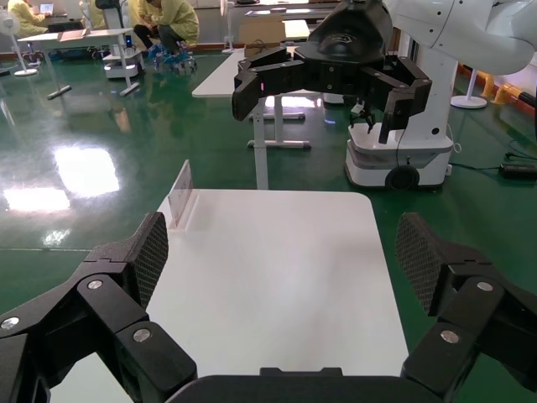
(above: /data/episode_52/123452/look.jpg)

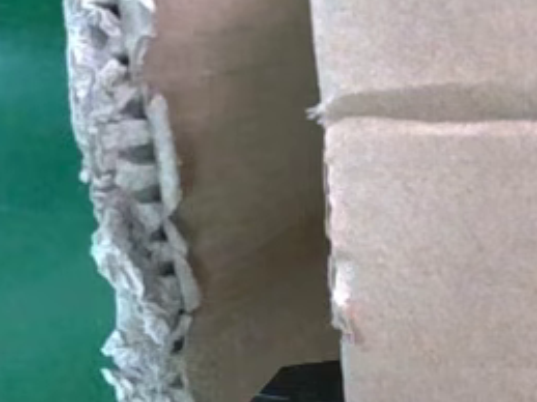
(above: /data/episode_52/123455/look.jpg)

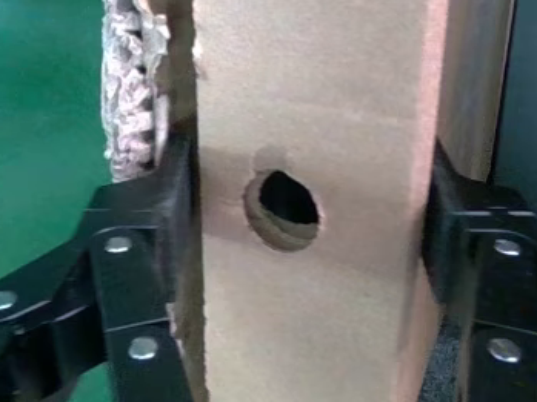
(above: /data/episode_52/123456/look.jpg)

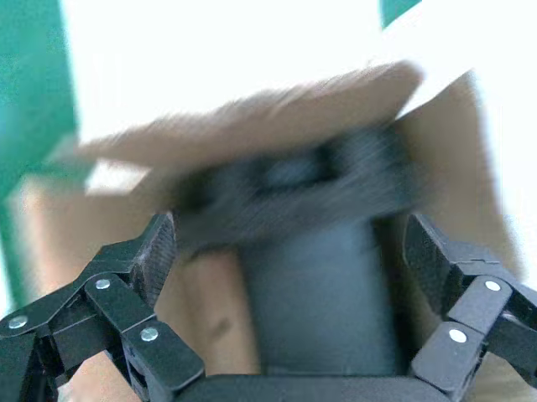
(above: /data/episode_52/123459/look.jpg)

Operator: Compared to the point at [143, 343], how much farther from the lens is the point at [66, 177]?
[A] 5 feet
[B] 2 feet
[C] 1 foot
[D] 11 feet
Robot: [C]
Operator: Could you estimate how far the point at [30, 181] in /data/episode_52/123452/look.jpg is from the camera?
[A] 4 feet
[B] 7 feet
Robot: [B]
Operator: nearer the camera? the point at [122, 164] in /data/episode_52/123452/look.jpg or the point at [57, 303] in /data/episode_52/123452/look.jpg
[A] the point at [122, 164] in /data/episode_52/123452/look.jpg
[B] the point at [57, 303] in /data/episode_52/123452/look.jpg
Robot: [B]
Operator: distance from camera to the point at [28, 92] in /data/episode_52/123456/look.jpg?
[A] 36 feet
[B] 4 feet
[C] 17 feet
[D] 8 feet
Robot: [B]
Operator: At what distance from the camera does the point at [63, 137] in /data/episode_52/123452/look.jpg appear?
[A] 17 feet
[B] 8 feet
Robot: [B]
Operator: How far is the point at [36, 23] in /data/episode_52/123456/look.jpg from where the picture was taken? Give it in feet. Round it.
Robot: 4 feet.
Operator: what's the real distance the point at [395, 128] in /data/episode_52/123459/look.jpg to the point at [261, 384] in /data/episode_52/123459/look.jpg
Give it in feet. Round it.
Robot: 1 foot.
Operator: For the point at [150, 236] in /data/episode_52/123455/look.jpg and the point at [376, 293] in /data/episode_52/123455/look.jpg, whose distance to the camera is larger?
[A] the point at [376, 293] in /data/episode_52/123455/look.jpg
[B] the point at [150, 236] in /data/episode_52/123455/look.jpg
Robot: [B]
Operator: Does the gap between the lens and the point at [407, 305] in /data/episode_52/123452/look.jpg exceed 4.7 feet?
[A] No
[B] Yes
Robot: [A]
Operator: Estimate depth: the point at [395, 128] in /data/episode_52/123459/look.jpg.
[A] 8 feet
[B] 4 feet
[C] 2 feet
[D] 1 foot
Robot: [D]
